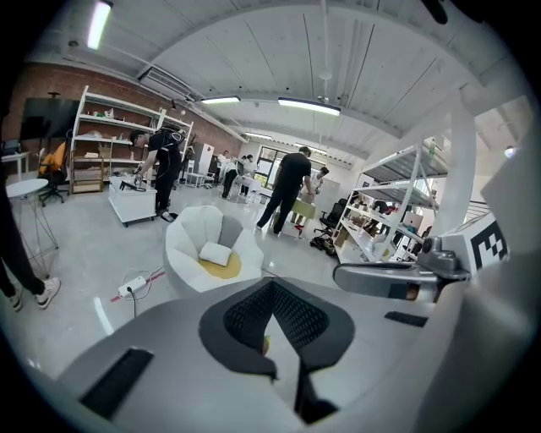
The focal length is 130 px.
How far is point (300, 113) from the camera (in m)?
2.782
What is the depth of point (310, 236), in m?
3.018
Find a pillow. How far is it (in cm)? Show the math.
Position in the image: (215, 253)
Opposite edges: (201, 249), (229, 257)
Apparent span = √((229 − 201)² + (257 − 249)²) = 29 px
Real span ≈ 23.1 cm
Depth = focal length × real span ÷ apparent span = 130 × 23.1 ÷ 29 = 103.6 cm
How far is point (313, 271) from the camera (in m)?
1.659
